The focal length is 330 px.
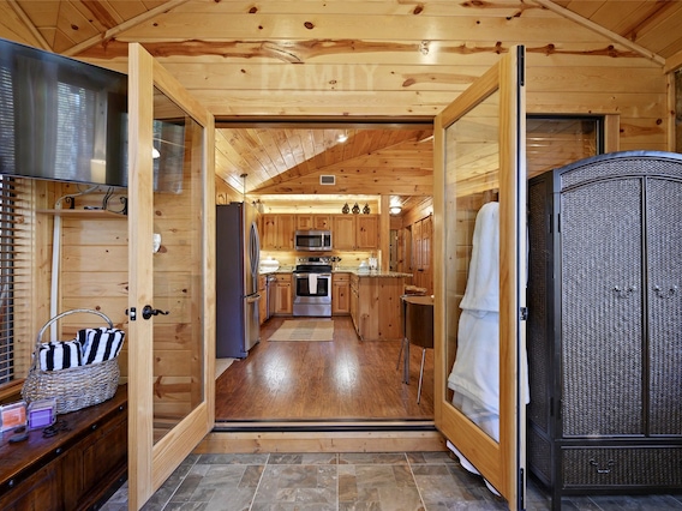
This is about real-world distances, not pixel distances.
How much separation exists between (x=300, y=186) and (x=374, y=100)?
3.85m

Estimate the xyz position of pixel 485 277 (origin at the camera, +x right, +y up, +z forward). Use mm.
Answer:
(795, -122, 1843)

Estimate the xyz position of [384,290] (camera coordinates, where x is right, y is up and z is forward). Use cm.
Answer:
(62, -51, 478)

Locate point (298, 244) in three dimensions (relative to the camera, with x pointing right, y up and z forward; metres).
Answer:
(-0.92, 0.24, 7.16)

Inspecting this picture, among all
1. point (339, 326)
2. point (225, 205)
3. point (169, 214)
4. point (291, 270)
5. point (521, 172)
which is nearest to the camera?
point (521, 172)

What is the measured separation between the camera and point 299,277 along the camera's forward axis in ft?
21.9

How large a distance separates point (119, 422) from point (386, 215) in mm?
5239

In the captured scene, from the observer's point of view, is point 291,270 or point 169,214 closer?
point 169,214

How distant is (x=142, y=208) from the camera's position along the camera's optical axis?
1430 mm

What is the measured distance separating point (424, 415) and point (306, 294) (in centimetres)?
453

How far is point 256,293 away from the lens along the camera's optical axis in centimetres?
450

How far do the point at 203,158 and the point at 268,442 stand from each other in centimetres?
184

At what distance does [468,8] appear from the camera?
2.15m

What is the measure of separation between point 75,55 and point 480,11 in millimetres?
2606

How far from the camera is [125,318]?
214 cm

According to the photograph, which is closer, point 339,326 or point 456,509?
point 456,509

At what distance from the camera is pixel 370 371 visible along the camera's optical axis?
342 centimetres

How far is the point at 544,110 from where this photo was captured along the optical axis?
216cm

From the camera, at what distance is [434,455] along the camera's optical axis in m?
2.10

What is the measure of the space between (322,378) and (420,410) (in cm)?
105

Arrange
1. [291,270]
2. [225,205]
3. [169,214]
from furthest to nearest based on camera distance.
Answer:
[291,270] → [225,205] → [169,214]

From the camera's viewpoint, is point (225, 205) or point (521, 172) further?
point (225, 205)

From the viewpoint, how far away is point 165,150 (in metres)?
1.80
